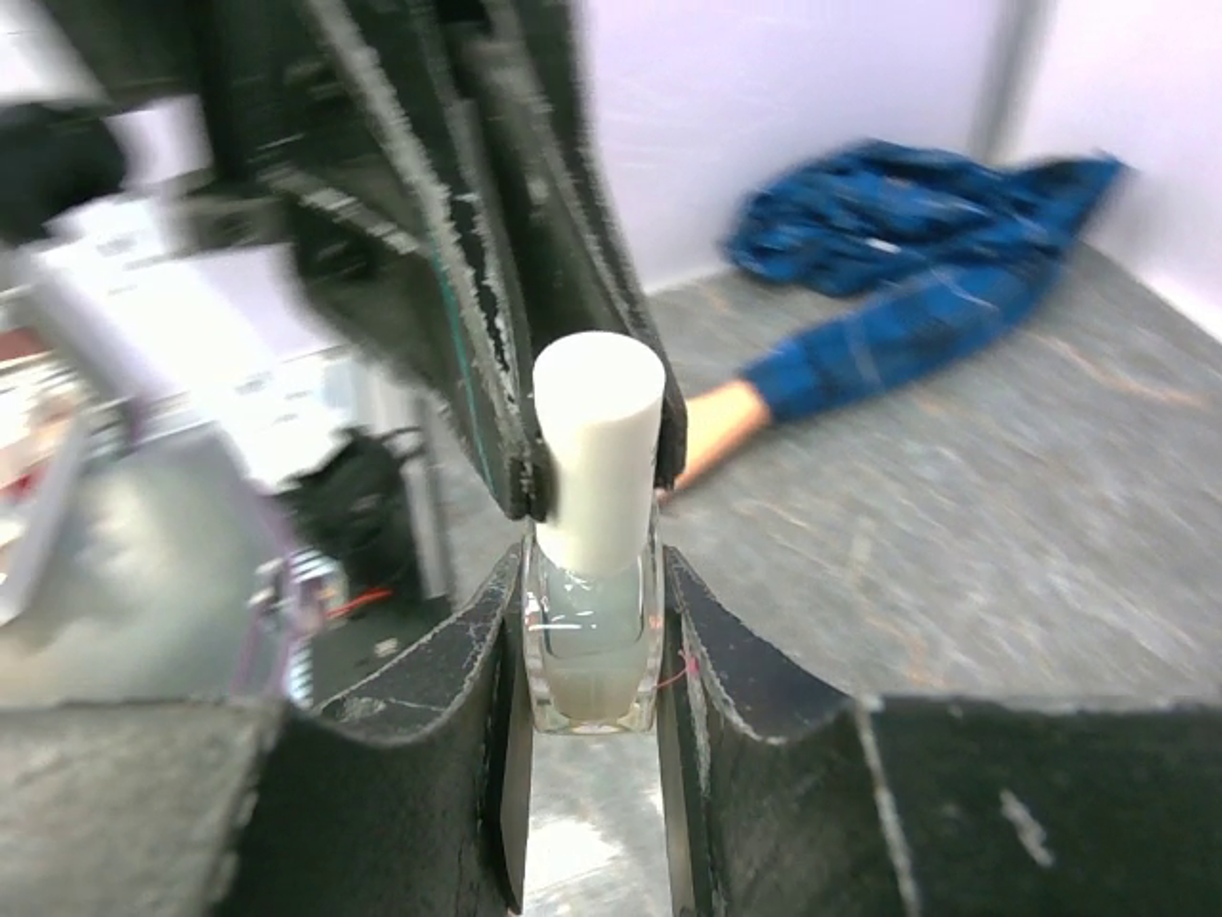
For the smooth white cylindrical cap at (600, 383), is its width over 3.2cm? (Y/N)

N

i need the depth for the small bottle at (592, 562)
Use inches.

The camera sees the small bottle at (592, 562) at a depth of 4in.

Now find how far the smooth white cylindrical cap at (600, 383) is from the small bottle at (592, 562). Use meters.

A straight line from the small bottle at (592, 562) to the smooth white cylindrical cap at (600, 383) would be 0.03m long.

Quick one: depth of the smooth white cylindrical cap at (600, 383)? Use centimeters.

From where the picture was taken, the smooth white cylindrical cap at (600, 383) is about 9cm away.

